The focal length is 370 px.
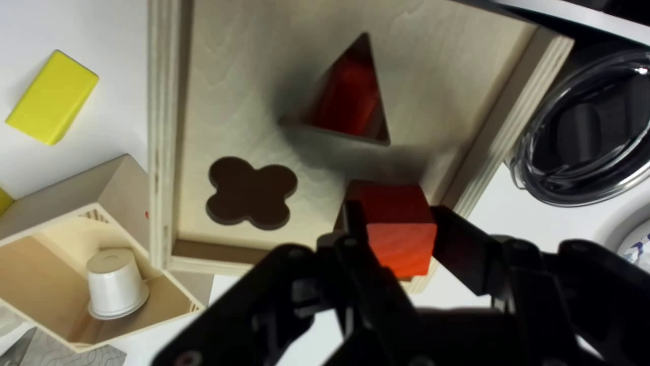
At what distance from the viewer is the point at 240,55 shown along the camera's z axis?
0.126 m

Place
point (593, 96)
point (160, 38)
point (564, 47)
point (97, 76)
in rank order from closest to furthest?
point (160, 38), point (564, 47), point (593, 96), point (97, 76)

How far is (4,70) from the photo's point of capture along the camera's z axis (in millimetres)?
246

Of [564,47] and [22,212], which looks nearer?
[564,47]

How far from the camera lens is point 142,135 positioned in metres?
0.282

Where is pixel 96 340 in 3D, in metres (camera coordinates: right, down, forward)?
(-0.202, 0.136, 0.325)

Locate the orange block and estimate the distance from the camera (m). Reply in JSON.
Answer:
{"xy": [400, 244], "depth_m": 0.155}

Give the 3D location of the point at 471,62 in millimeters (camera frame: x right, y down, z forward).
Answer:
(54, -46, 142)

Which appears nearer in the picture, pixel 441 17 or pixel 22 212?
pixel 441 17

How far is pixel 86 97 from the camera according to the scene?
0.257 meters

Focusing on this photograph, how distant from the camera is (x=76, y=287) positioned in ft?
1.104

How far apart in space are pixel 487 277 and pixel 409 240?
0.055 m

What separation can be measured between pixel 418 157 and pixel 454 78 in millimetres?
37

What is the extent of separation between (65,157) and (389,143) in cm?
26.2

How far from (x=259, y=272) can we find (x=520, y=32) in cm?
12.5

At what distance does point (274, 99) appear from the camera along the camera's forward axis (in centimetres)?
13.8

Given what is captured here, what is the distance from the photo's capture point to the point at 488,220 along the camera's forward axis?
0.374m

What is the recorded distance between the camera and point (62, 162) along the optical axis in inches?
11.37
